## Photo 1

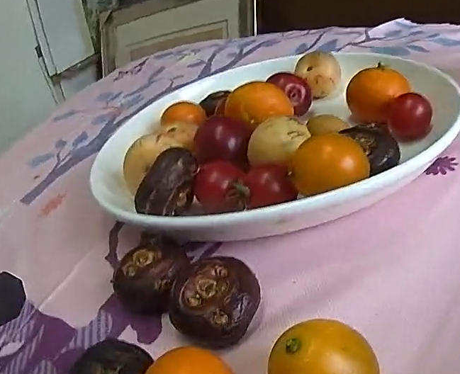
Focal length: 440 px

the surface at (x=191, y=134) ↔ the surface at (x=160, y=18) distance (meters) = 1.2
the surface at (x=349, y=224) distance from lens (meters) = 0.2
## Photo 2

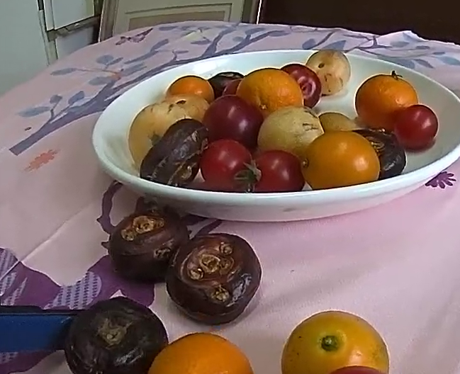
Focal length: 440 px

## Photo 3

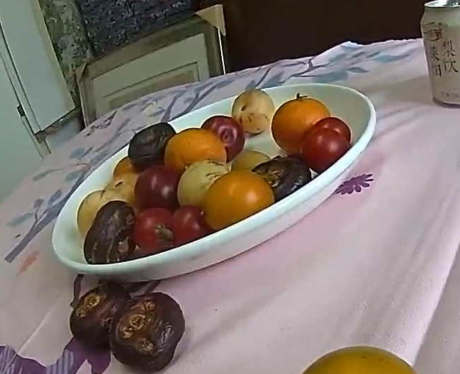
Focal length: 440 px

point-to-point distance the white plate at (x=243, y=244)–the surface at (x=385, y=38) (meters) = 1.0
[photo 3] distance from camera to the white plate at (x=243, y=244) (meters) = 0.2
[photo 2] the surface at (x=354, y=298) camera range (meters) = 0.2
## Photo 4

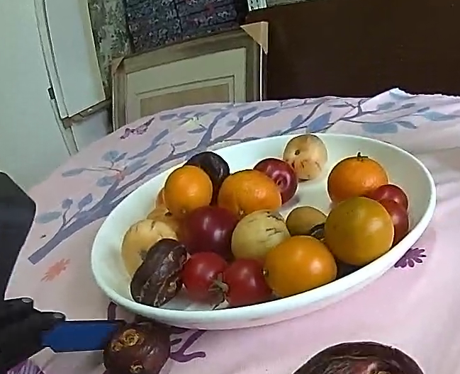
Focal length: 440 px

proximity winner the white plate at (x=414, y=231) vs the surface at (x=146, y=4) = white plate at (x=414, y=231)
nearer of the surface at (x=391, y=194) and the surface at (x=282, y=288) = surface at (x=282, y=288)
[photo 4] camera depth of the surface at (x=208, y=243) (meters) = 0.3
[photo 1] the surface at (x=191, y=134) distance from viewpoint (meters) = 0.3
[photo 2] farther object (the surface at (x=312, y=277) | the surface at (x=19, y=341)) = surface at (x=312, y=277)
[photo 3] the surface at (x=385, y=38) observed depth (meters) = 1.1
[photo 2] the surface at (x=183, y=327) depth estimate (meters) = 0.2
